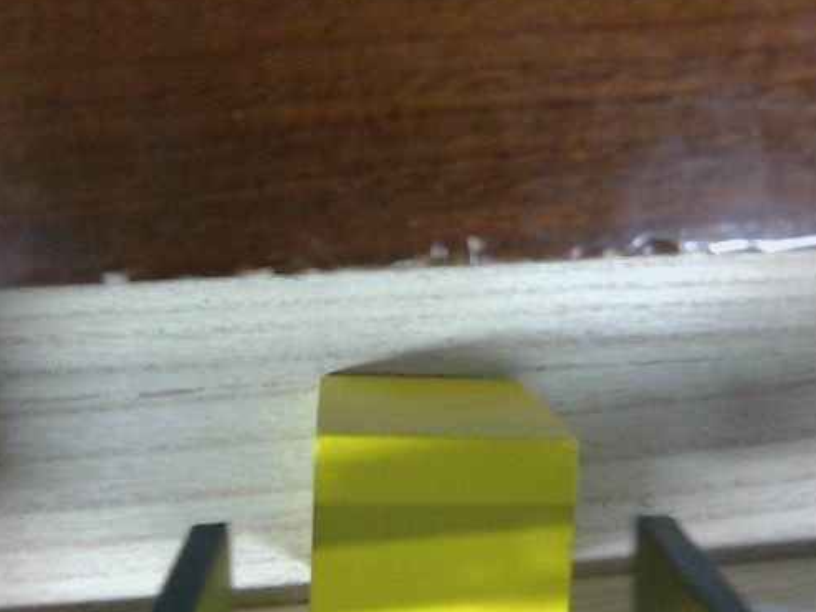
Q: Tell me the gap between the fingertips and the block at (447, 475).
[a] 9.2 cm
[b] 4.8 cm
[c] 1.3 cm
[d] 2.5 cm
A: [d]
